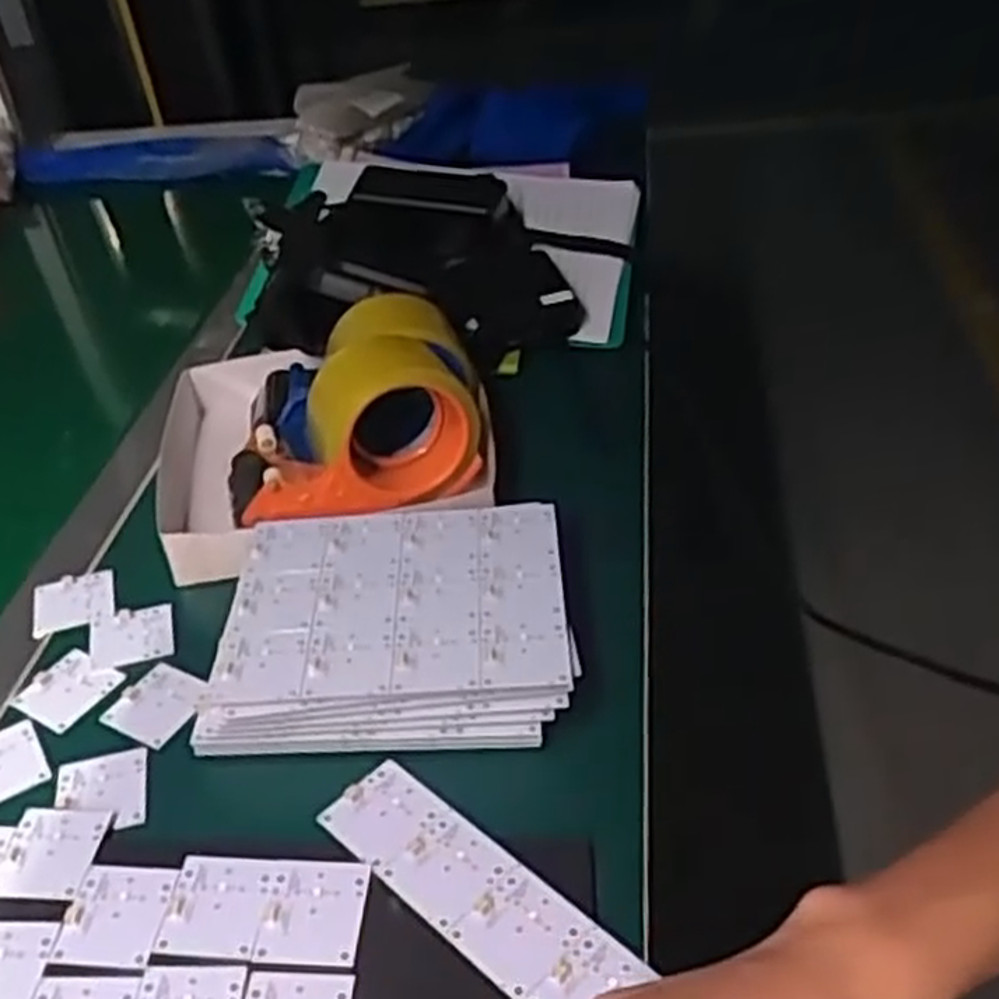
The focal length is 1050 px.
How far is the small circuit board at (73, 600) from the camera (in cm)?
65.5
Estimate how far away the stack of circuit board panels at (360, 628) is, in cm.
58.2
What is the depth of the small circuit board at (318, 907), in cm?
46.7
